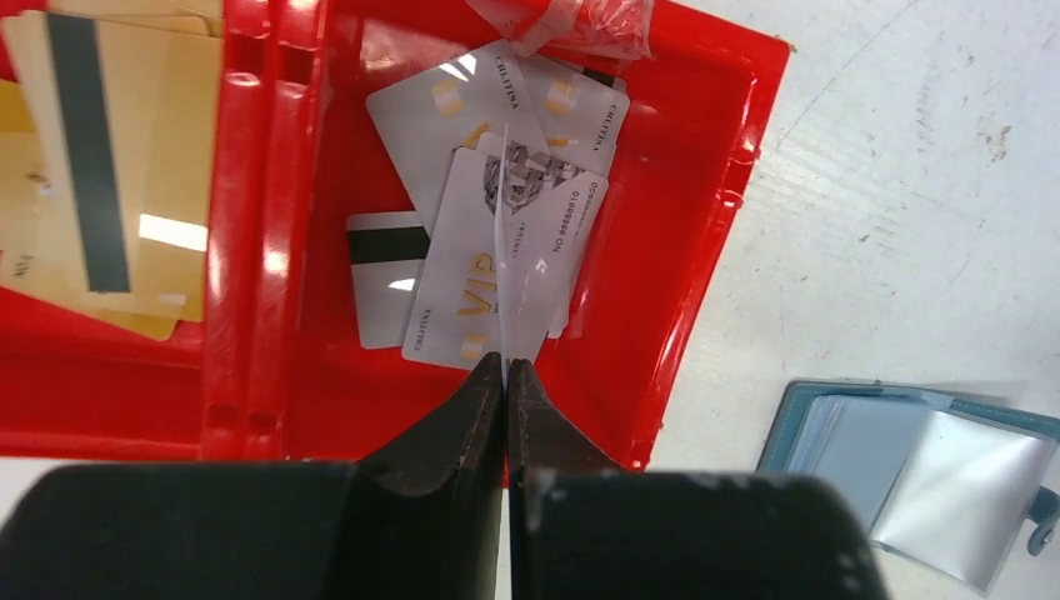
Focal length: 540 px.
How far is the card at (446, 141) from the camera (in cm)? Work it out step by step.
Real span: about 5.3 cm
Edge pixels: (395, 166), (530, 103)
Apparent span = sqrt((530 - 395)^2 + (166 - 103)^2) = 149 px
Depth = focal length * real span / apparent span = 540 * 5.3 / 149 = 19.2 cm
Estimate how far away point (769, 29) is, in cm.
21.0
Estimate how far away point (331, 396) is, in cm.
21.5
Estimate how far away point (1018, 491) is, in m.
0.280
